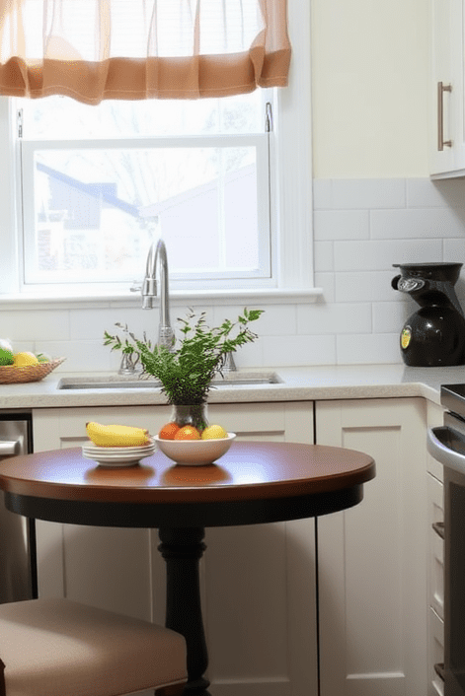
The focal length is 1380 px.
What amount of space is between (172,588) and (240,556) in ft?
1.87

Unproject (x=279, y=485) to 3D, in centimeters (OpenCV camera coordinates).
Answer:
(9, 27, 276)

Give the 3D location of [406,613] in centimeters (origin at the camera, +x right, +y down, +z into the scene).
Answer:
(47, 72, 375)

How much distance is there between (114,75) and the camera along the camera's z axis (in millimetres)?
4109

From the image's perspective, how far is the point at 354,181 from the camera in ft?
14.0

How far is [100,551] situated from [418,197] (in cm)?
150

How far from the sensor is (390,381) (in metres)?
3.74

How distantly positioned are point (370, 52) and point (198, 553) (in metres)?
1.85

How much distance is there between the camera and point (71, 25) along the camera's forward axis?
4125 mm

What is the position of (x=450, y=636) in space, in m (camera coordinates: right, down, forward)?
(0.48, 0.63, 3.06)

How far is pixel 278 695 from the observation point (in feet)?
12.2

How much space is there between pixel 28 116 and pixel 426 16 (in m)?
1.26

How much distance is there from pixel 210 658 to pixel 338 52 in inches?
73.2

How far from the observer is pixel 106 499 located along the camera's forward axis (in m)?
2.76

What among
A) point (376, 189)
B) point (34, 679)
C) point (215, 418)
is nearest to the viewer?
point (34, 679)

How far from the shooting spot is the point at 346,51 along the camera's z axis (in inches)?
167

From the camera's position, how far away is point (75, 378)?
159 inches

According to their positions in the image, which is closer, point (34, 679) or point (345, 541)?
point (34, 679)

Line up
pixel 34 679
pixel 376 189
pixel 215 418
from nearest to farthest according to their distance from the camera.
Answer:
1. pixel 34 679
2. pixel 215 418
3. pixel 376 189

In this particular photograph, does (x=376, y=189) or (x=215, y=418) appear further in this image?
(x=376, y=189)

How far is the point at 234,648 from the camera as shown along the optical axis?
12.1 ft

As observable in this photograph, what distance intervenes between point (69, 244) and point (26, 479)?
1511 millimetres
